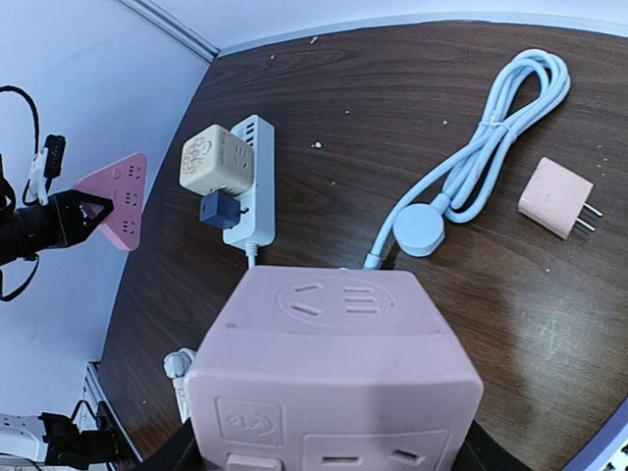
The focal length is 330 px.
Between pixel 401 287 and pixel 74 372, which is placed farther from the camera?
pixel 74 372

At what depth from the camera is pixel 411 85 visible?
303 mm

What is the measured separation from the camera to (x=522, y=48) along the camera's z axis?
242 millimetres

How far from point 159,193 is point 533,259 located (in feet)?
1.825

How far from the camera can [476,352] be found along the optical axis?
0.693ft

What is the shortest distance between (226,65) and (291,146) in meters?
0.298

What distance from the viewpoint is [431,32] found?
30.5 cm

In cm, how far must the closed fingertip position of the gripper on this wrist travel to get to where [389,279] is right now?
4.6

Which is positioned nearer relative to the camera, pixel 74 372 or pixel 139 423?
pixel 139 423

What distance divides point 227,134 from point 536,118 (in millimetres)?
285

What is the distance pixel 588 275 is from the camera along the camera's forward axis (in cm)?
17.8

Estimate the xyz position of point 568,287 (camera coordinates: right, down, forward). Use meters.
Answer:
(0.174, 0.037, 0.185)

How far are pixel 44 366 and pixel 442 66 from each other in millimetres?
855

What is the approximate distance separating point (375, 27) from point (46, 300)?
70.6cm

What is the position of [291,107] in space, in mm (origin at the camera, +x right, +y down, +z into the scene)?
(-34, -157, 395)

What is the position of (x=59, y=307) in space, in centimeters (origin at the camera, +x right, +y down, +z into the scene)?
(-49.9, 14.2, 49.4)

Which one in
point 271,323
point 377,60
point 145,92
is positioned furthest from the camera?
point 145,92

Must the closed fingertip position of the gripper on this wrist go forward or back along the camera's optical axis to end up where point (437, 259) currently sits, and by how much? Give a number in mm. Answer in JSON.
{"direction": "forward", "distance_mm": 155}

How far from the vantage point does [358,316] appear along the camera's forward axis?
0.077m

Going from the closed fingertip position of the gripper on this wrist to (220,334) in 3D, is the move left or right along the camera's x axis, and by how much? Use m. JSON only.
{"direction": "left", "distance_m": 0.022}

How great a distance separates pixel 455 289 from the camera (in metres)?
0.233

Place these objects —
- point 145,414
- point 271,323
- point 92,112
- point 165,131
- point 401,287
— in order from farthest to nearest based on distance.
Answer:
point 165,131 → point 92,112 → point 145,414 → point 401,287 → point 271,323

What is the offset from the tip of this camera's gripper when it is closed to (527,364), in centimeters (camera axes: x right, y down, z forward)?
(14.3, 3.6, 9.5)

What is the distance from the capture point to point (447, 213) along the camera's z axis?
23.5 centimetres

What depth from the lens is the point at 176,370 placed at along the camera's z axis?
1.079ft

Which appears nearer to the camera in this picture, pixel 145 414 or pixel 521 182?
pixel 521 182

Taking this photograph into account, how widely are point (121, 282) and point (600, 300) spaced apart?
0.686 metres
